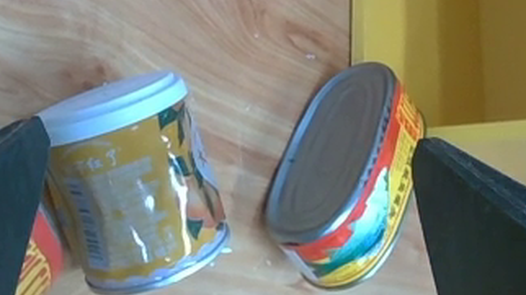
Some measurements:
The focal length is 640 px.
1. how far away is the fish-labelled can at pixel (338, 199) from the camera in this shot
~34.7 centimeters.
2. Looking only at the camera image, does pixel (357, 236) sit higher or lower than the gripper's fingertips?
Lower.
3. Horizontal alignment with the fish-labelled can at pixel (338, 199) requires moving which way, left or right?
Right.
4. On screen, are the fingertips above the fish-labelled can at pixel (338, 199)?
Yes.
